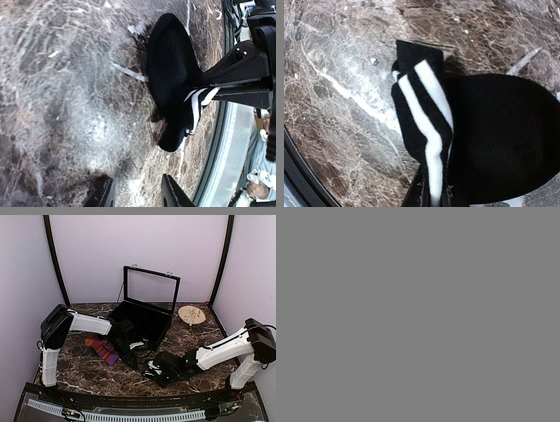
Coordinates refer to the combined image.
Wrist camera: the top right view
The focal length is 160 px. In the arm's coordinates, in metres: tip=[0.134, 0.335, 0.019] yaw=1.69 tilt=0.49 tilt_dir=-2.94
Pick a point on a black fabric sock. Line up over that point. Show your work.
Black fabric sock: at (509, 138)
Going straight down, the gripper lands at: (434, 173)
Error right in the picture ~ 0.042 m
Error up in the picture ~ 0.016 m
Picture right, in the arm's axes = (cos(yaw), sin(yaw)) = (cos(1.69), sin(1.69)) = (-0.119, 0.993)
Picture up, in the arm's axes = (-sin(yaw), cos(yaw)) = (-0.993, -0.119)
Move = error right * picture right + error up * picture up = 0.042 * (-0.119, 0.993) + 0.016 * (-0.993, -0.119) = (-0.021, 0.040) m
New position = tip + move = (0.134, 0.335) + (-0.021, 0.040) = (0.113, 0.375) m
Distance to move = sqrt((-0.021)**2 + 0.040**2) = 0.045 m
Lined up to begin with (within 0.02 m)? 0.045 >= 0.02, so no
